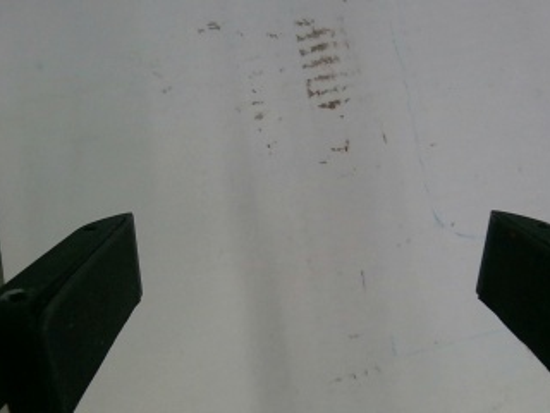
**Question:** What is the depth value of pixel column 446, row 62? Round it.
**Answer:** 29 cm.

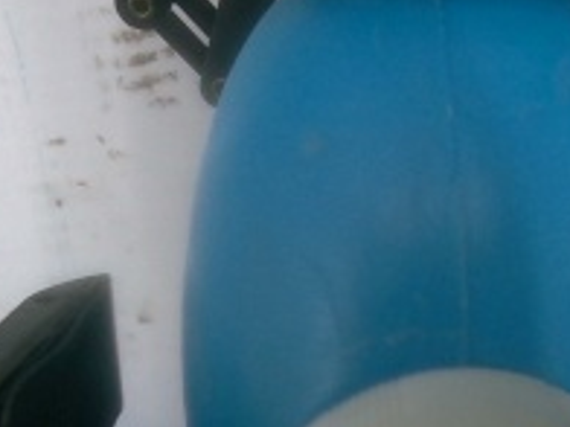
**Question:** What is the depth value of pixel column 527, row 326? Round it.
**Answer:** 6 cm.

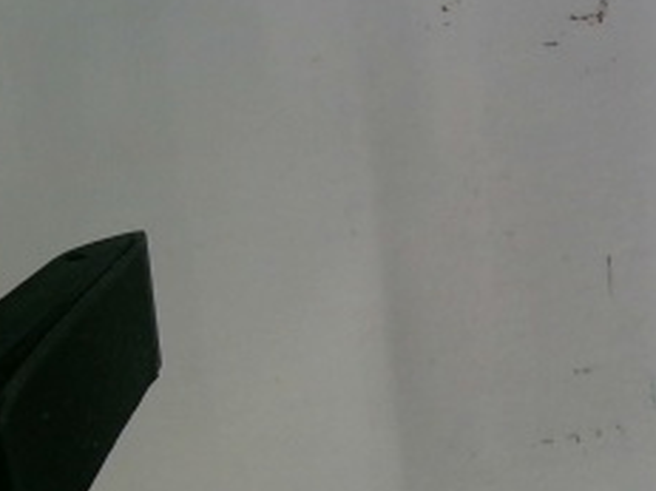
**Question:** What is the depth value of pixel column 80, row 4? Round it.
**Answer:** 23 cm.

